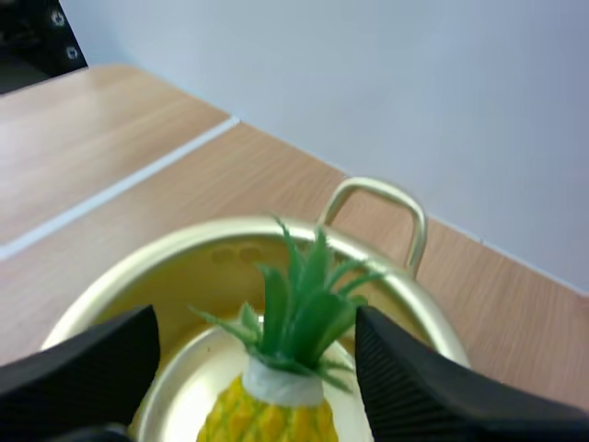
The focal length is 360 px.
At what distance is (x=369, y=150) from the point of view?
0.30 metres

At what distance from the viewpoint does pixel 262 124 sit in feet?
1.19

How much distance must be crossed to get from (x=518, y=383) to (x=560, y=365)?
0.107ft

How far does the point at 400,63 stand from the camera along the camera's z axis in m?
0.23

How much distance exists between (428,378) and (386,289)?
9.3 centimetres

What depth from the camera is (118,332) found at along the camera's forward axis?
0.09 metres

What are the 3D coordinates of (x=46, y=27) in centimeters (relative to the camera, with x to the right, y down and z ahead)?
(-117.0, -92.5, 165.4)

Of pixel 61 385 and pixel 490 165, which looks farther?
pixel 490 165

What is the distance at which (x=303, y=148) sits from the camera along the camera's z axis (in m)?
0.34

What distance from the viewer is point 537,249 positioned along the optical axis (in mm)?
252

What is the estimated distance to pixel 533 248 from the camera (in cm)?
25.5

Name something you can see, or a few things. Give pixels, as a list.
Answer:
- pineapple (277, 410)

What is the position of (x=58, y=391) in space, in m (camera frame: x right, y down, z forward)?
(-0.046, 0.033, 0.069)

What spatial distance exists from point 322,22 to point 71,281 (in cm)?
24.8

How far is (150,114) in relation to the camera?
37.8cm

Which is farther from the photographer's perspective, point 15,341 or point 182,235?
point 15,341

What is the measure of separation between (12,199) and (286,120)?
0.24m

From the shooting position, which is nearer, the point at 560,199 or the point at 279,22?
the point at 560,199
